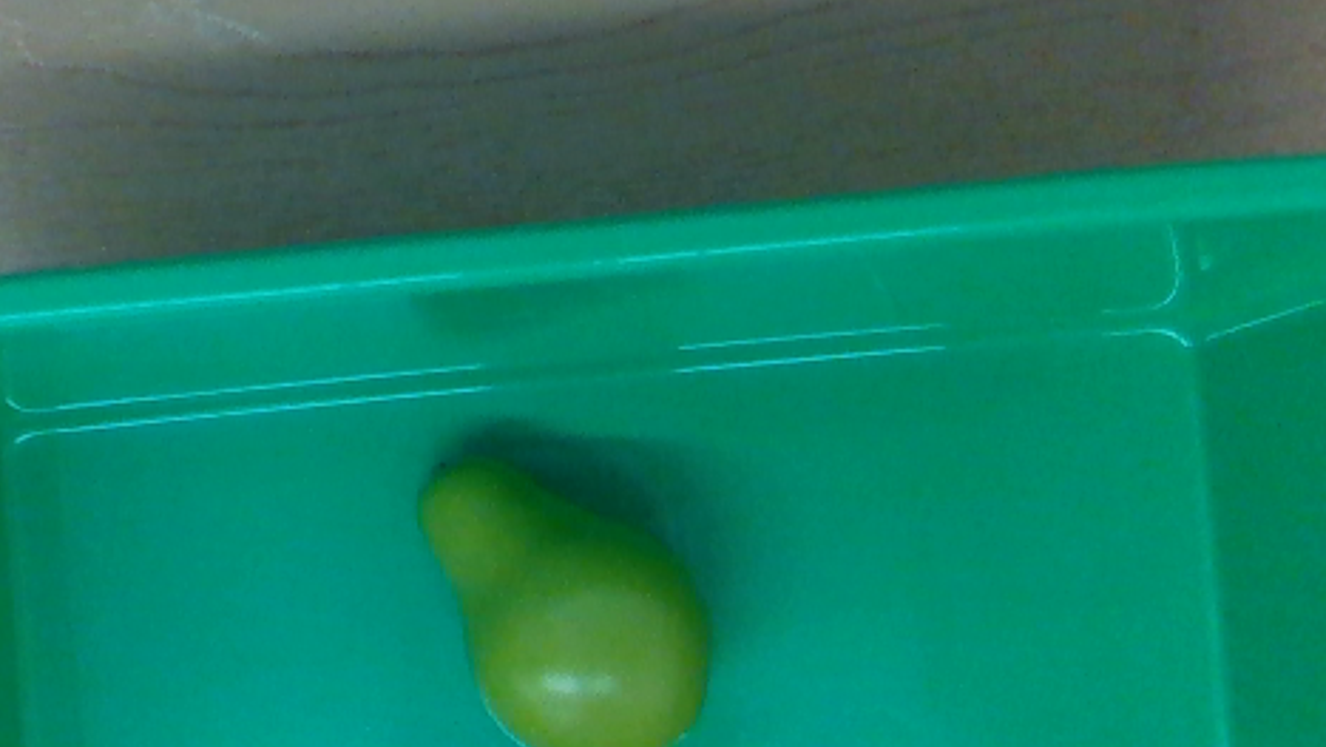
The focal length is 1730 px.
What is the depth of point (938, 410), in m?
0.50
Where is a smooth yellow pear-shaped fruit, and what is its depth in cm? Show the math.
Position in the image: (586, 617)
Edges: (469, 642), (681, 567)
Apparent size = √((681 − 469)² + (642 − 567)²) = 225 px
Physical size ≈ 6.0 cm
Depth = focal length × physical size ÷ apparent size = 1730 × 6.0 ÷ 225 = 46.1 cm
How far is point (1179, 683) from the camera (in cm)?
50.1
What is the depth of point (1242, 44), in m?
0.50
